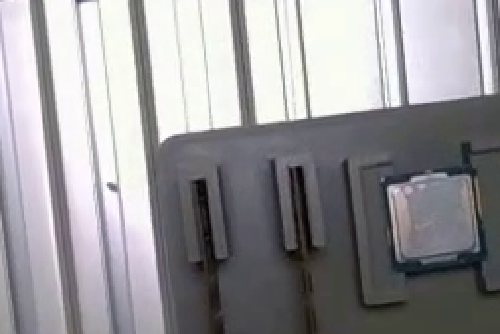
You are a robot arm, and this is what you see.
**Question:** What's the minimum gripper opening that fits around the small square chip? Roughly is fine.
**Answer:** 3 cm

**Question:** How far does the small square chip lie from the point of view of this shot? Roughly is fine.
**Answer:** 30 cm

